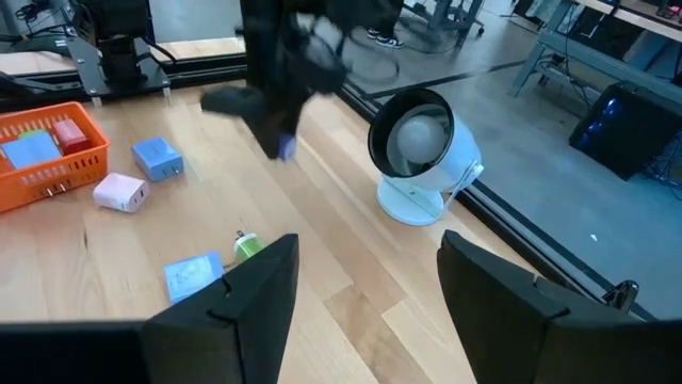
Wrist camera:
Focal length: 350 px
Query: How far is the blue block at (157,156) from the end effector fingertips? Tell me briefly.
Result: 17.4 in in a straight line.
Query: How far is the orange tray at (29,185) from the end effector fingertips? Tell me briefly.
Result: 17.7 in in a straight line.
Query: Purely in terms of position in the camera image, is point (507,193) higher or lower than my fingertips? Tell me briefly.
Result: Point (507,193) is higher in the camera image.
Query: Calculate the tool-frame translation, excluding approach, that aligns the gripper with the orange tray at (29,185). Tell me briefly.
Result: Shift 14.0 in left and 2.9 in down.
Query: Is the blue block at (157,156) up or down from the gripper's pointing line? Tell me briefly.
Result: Move down.
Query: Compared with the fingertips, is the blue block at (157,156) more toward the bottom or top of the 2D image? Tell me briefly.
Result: The blue block at (157,156) is closer to the top edge than the fingertips.
